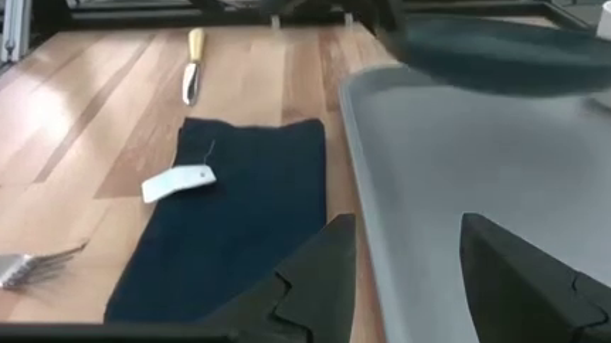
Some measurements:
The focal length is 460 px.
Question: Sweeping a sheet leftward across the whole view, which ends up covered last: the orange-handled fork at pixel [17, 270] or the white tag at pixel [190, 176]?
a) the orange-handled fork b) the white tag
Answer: a

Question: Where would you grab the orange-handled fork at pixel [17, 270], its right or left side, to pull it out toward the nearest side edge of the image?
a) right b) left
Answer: b

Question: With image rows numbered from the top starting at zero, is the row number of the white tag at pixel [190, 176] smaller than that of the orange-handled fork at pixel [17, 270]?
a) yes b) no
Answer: a

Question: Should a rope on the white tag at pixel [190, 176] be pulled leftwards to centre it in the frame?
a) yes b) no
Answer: b

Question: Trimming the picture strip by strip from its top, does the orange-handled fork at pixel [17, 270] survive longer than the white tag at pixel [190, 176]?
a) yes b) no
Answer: a

